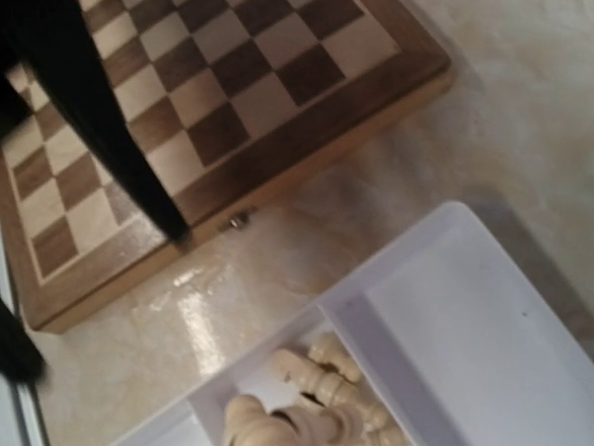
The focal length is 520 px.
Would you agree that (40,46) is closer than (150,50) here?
Yes

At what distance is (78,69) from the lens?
0.121m

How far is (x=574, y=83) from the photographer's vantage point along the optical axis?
0.865 ft

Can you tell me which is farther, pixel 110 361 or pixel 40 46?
pixel 110 361

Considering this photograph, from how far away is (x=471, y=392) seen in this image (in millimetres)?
234

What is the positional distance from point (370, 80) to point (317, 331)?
135 millimetres

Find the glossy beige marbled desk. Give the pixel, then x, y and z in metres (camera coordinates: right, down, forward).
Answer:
[201, 312], at (-0.054, 0.051, 0.286)

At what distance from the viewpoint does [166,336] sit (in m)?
0.288

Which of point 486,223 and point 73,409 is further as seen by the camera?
point 73,409

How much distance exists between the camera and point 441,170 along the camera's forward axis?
0.271 metres

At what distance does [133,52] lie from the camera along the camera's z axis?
0.323m

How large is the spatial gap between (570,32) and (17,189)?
0.360m

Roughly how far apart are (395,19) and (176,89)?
0.135 metres

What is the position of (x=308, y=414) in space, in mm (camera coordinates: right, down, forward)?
(3, 49, 127)

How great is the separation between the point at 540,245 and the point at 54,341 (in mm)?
293

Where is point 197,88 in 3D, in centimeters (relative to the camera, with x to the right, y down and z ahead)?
(-5.9, -8.0, 29.9)

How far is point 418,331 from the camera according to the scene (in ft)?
0.819

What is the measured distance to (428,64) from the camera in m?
0.263
